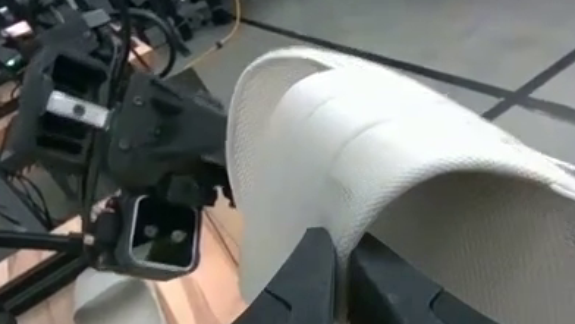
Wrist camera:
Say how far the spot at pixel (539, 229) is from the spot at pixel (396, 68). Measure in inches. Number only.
108.6
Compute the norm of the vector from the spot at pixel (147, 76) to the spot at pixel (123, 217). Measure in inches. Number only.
3.4
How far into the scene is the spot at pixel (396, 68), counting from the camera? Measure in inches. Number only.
108.9
